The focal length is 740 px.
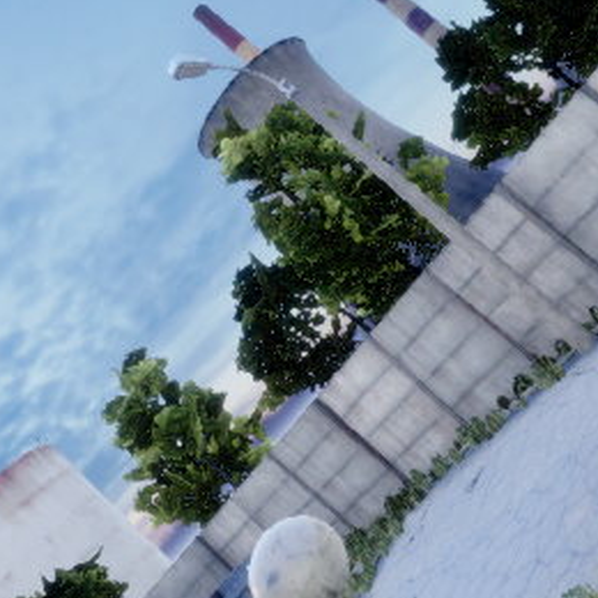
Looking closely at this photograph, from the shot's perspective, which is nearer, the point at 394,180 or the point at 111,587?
the point at 394,180

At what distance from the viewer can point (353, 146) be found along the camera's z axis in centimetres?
1598

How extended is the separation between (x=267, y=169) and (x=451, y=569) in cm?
1151

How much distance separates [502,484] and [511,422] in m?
3.00

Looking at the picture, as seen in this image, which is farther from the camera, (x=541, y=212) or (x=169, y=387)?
(x=169, y=387)

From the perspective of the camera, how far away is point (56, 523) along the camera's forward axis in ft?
186

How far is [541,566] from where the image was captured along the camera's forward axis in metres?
10.0

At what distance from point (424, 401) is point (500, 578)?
348 inches

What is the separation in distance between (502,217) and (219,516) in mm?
15236

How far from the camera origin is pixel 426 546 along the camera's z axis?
15932 mm

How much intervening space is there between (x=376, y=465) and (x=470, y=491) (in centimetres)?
596

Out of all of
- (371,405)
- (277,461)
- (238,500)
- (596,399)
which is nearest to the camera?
(596,399)

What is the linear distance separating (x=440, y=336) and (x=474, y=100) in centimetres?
608

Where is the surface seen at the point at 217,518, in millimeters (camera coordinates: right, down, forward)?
(-2499, 7056, 26390)

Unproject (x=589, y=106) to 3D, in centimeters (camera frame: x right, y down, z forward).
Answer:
(605, -399, 1421)

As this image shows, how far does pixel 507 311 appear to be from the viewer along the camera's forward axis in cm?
1722

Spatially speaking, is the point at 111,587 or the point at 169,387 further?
the point at 169,387

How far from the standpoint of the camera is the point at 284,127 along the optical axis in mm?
21030

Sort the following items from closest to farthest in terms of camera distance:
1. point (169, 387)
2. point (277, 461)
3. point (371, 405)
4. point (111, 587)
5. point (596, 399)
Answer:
point (596, 399) < point (371, 405) < point (277, 461) < point (111, 587) < point (169, 387)

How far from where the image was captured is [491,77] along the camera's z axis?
1816 cm

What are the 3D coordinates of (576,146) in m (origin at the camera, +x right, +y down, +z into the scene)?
(5.91, -3.27, 14.73)

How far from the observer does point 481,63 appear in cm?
1784

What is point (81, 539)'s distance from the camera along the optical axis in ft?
186
